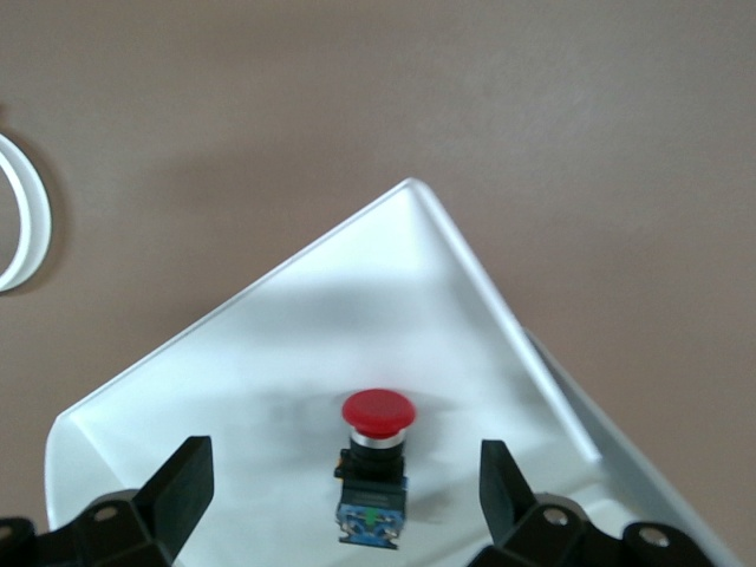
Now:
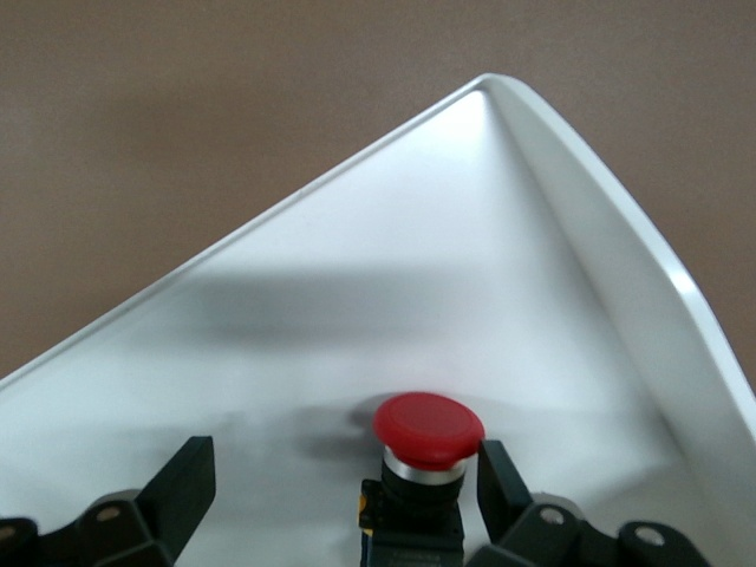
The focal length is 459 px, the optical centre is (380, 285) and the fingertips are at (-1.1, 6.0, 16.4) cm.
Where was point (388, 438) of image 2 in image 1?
[351, 419]
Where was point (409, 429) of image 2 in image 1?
[365, 413]
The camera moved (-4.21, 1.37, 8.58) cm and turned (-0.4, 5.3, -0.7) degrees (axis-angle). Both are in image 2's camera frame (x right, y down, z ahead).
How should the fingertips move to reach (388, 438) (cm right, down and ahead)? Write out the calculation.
In image 1: (351, 419)
Lens distortion: small
Corrected for the turn = (351, 419) rotated by (0.4, -5.3, 0.7) degrees = (306, 416)
Disparity in x = 306 - 388 = -82 px
Pixels from centre = 306 - 380 = -74 px
Depth = (focal length * move right - pixels from centre * move ahead) / disparity = (459 * (-4.21) - (-74) * 8.58) / (-82) = (-1932.39 - (-634.92)) / (-82) = -1297.47 / (-82) = 15.8 cm
Right of the camera = (x - centre x) * depth / focal length = (388 - 380) * 15.8 / 459 = 0.3 cm
Down from the camera = (y - centre y) * depth / focal length = (438 - 285) * 15.8 / 459 = 5.3 cm
From the fingertips = (right, down, depth) - fingertips = (0.3, 5.3, 15.8) - (-1.1, 6.0, 16.4) = (1.4, -0.7, -0.6) cm
Would the fingertips close on that exact spot? yes
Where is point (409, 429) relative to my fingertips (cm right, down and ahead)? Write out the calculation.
In image 1: (365, 413)
Lens distortion: small
Corrected for the turn = (365, 413) rotated by (0.4, -5.3, 0.7) degrees = (321, 410)
Disparity in x = 321 - 409 = -88 px
Pixels from centre = 321 - 380 = -59 px
Depth = (focal length * move right - pixels from centre * move ahead) / disparity = (459 * (-4.21) - (-59) * 8.58) / (-88) = (-1932.39 - (-506.22)) / (-88) = -1426.17 / (-88) = 16.2 cm
Right of the camera = (x - centre x) * depth / focal length = (409 - 380) * 16.2 / 459 = 1.0 cm
Down from the camera = (y - centre y) * depth / focal length = (429 - 285) * 16.2 / 459 = 5.1 cm
From the fingertips = (right, down, depth) - fingertips = (1.0, 5.1, 16.2) - (-1.1, 6.0, 16.4) = (2.1, -0.9, -0.2) cm
Would the fingertips close on that exact spot? maybe
